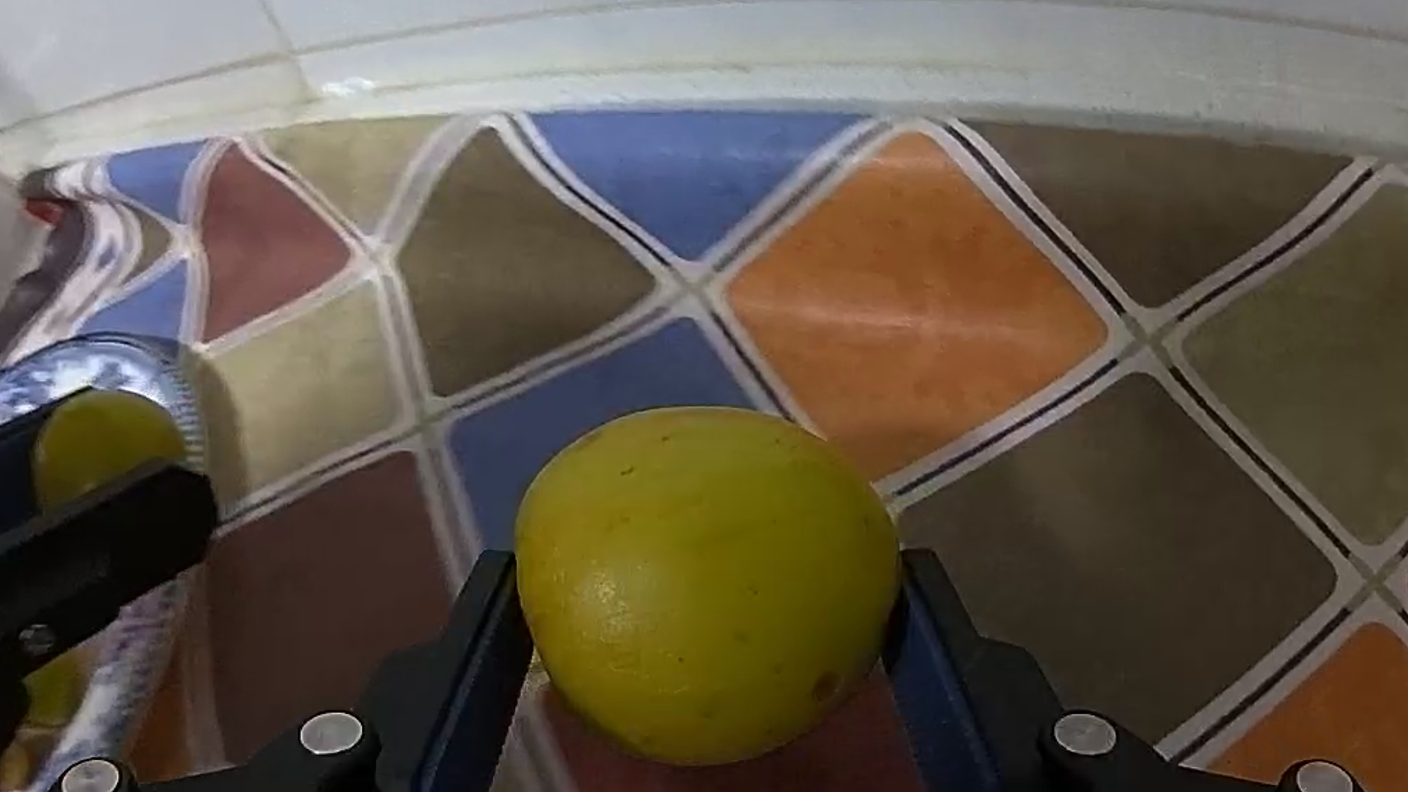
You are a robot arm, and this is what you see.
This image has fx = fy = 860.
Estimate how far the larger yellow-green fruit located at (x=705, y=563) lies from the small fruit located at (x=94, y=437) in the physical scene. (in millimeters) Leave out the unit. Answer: 102
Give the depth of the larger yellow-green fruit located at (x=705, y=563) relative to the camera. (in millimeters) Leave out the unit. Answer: 91
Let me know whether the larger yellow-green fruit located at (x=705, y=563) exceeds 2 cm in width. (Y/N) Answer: Y
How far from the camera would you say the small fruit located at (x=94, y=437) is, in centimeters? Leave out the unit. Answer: 11.3
